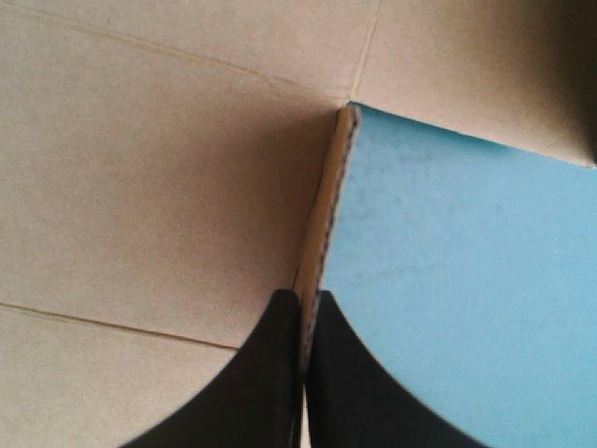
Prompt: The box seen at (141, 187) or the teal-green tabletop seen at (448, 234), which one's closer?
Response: the box

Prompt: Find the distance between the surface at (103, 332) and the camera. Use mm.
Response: The surface at (103, 332) sits about 177 millimetres away.

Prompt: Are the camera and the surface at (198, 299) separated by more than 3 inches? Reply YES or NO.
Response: YES

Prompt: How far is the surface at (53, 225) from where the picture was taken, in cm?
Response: It's 16.6 centimetres away.

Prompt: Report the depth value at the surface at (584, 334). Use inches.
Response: The depth is 9.0 inches.

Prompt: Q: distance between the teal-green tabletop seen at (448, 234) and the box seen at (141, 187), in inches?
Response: I get 5.1 inches.

